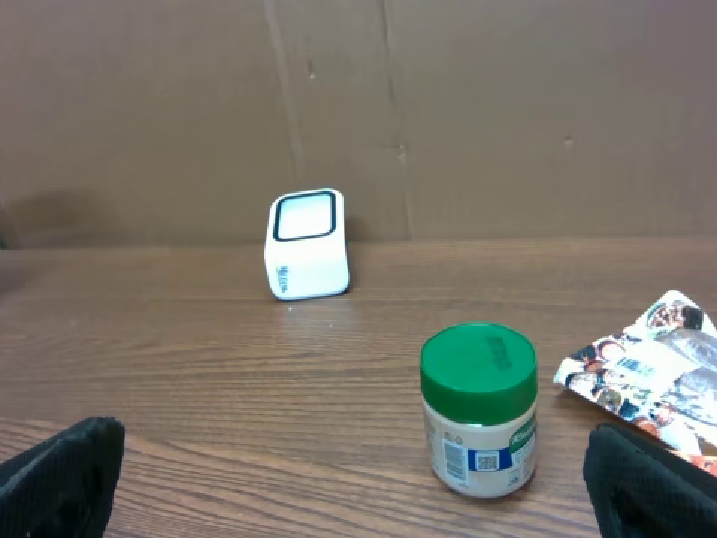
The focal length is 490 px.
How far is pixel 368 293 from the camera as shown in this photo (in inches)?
21.13

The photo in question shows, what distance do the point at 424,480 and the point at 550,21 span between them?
46.2 cm

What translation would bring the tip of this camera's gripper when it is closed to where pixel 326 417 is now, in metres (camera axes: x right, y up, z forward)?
(-0.024, -0.079, 0.275)

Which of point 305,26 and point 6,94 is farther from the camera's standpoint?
point 6,94

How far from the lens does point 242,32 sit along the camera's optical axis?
60.1 centimetres

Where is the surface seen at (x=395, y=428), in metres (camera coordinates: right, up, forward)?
(0.026, -0.114, 0.349)

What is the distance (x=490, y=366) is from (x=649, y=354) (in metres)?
0.14

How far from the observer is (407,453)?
12.89 inches

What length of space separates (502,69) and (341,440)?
425 mm

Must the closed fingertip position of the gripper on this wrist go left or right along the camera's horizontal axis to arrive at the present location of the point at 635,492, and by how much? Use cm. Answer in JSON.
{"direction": "right", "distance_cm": 4.6}

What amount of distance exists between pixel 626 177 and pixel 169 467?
53.8cm

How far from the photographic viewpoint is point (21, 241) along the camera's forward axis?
94.3 centimetres

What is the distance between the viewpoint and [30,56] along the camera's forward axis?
2.393ft

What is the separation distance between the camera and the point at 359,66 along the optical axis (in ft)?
1.89

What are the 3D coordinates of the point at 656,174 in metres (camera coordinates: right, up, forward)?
(0.329, 0.105, 0.533)

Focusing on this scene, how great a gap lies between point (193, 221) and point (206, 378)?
15.55 inches

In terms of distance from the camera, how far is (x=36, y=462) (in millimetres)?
72

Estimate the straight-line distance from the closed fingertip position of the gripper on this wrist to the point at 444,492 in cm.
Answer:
23.1

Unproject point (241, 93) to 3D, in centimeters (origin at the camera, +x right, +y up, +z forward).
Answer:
(-15.6, 23.3, 64.1)

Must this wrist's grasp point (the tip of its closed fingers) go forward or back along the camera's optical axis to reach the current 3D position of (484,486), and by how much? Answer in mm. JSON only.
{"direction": "forward", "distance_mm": 182}

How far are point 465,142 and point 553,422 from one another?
0.36m

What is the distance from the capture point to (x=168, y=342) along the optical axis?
506mm

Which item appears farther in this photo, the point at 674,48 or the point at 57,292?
the point at 57,292

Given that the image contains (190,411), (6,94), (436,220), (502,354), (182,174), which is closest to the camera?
(502,354)

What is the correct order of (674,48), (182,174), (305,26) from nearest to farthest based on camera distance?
1. (674,48)
2. (305,26)
3. (182,174)

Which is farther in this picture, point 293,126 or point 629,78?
point 293,126

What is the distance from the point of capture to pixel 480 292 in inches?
19.87
